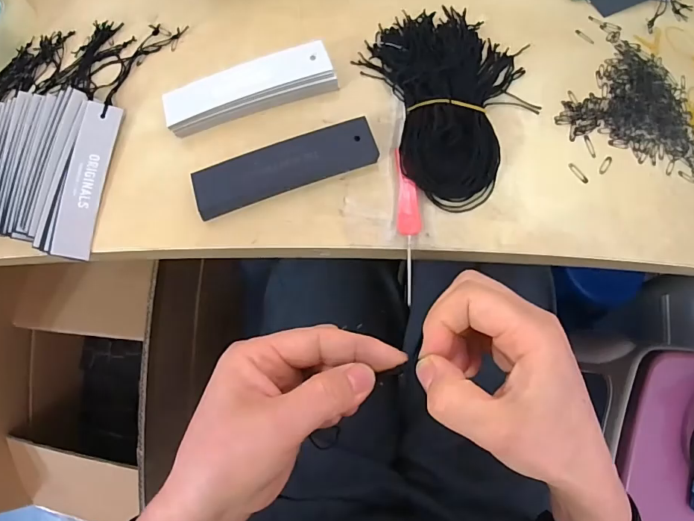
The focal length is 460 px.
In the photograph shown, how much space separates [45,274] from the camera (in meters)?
0.714

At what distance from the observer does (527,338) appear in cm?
19.7

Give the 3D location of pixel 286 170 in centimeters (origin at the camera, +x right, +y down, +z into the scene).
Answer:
(-4.0, -6.0, 29.8)

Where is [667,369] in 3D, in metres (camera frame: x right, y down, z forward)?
(0.456, 0.137, 0.520)

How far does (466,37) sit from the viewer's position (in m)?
0.329

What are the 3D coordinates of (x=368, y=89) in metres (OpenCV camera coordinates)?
(0.016, -0.127, 0.324)

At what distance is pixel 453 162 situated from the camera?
11.45 inches

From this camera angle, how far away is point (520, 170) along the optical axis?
1.000 ft

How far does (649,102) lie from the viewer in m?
0.317

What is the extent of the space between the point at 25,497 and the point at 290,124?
83.3 centimetres

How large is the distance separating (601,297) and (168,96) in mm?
829

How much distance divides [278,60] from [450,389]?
0.828 feet

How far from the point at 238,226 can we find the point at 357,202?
82 mm

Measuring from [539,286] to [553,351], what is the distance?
22.5cm

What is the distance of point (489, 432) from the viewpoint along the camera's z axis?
0.614 feet

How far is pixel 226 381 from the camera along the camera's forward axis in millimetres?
209

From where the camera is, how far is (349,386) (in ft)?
0.684

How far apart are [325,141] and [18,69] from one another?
34.4cm
